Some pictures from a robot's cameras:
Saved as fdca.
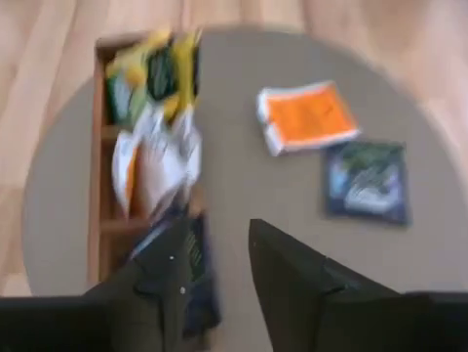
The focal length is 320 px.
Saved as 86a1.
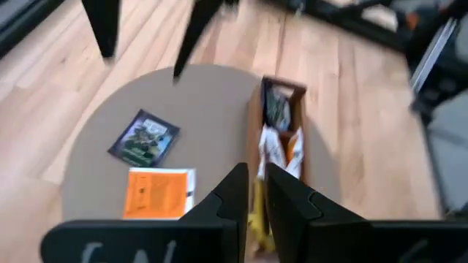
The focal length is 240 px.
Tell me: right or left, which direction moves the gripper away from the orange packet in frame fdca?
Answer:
left
